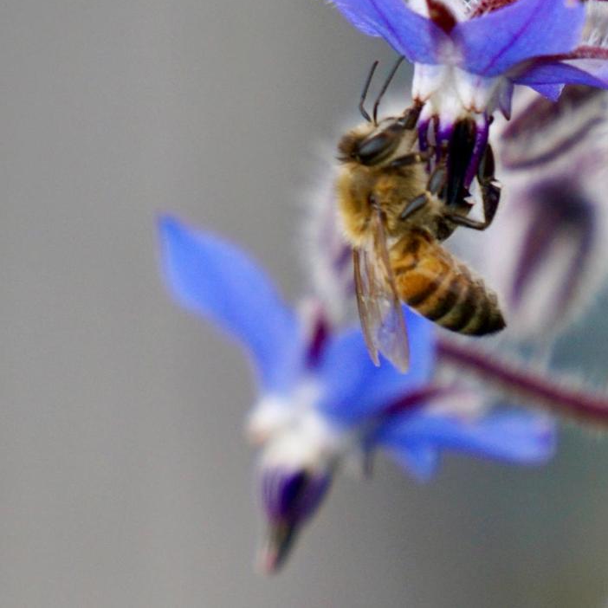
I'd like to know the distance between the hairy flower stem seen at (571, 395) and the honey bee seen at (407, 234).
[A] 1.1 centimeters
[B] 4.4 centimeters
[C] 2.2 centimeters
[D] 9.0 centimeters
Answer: C
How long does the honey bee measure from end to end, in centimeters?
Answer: 1.7 centimeters
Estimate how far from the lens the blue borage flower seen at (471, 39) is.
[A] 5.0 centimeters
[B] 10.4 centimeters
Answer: B
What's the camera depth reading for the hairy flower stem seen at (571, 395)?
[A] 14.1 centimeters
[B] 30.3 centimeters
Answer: A
